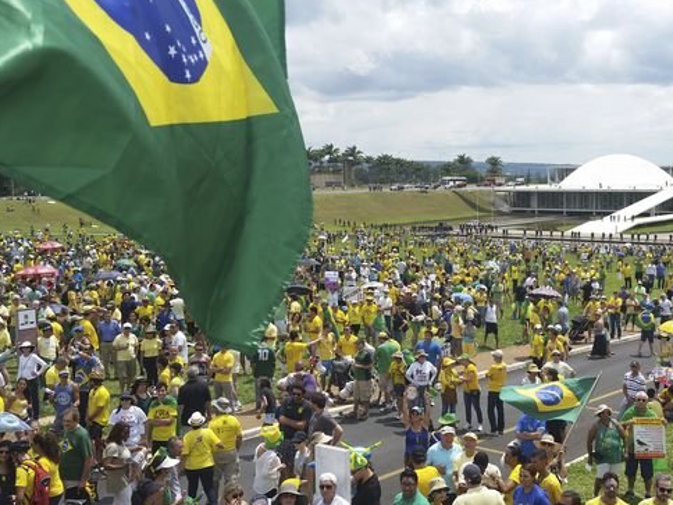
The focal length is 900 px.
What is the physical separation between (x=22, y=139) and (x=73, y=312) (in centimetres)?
1880

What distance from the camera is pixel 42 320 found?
17.8 m

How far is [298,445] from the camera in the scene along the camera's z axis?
10.3m

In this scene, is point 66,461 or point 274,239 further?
point 66,461

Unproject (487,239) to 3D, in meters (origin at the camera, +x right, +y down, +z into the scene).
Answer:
(10.84, -0.90, 63.87)

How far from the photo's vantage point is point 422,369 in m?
14.2

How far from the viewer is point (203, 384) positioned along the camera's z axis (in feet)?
41.5

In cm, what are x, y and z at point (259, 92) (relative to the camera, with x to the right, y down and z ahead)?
(-45, -94, 532)

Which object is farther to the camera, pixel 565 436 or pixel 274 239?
pixel 565 436

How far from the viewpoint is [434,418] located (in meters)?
16.0

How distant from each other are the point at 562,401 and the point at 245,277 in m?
7.37

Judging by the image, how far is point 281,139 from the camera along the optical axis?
17.7 ft

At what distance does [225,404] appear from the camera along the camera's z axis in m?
10.8

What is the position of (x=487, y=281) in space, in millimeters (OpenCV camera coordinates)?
(5439, 1055, 32058)

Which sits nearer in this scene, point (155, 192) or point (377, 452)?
point (155, 192)

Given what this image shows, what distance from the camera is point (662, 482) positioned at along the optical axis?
7764 mm

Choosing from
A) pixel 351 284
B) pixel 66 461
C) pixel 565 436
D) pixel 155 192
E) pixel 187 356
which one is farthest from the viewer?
pixel 351 284

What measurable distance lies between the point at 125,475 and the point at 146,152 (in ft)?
23.6

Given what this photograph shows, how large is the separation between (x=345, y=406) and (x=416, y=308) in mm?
8119

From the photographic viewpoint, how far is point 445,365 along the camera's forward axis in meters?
14.5

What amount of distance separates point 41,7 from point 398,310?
20.6 meters

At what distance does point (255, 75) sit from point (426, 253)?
4413 centimetres

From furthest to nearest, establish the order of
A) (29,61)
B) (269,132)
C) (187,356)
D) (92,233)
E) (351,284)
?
(92,233)
(351,284)
(187,356)
(269,132)
(29,61)
